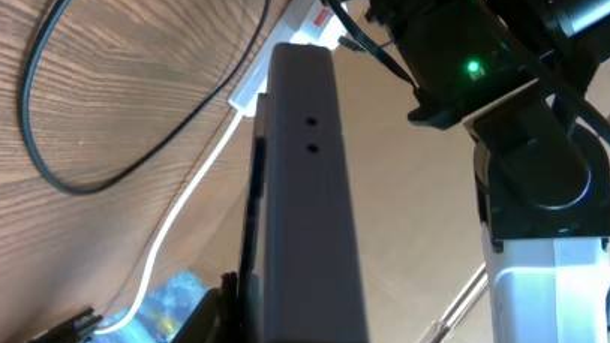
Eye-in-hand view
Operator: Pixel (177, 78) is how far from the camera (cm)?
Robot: 37.0
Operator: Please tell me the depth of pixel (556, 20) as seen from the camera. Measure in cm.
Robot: 25.7
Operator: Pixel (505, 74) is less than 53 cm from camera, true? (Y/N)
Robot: Y
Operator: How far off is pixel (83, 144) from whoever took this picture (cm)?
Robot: 30.9
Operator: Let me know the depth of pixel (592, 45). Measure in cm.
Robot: 26.2
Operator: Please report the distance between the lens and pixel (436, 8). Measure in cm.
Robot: 27.2
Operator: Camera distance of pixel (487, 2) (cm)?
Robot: 28.3
